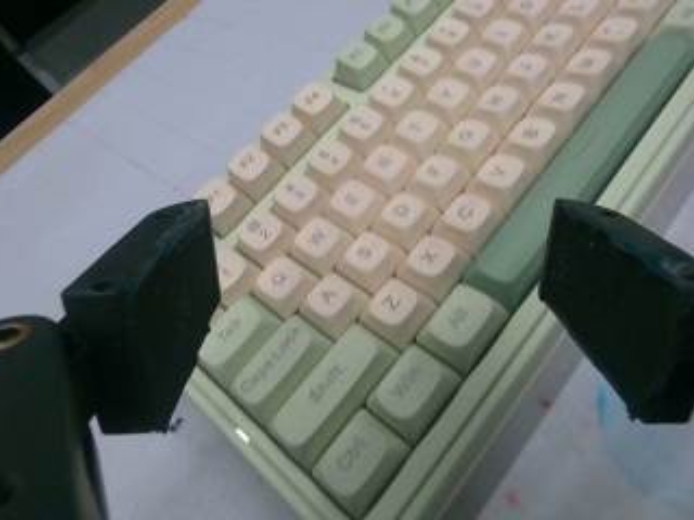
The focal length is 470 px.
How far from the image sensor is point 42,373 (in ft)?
0.211

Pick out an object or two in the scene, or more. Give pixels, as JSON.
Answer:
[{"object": "keyboard", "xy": [439, 163]}]

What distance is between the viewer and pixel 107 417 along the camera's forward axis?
80 millimetres

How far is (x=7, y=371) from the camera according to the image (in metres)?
0.064

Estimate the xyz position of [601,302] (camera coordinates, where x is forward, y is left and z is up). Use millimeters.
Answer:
(92, -51, -8)

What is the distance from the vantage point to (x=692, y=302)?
0.238 ft

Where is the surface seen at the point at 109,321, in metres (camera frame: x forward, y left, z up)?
(0.074, 0.037, -0.010)

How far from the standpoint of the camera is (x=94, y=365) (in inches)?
2.98

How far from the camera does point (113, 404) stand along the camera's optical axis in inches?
3.13

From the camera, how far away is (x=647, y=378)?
0.081m

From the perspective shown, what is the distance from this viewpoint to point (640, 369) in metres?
0.083
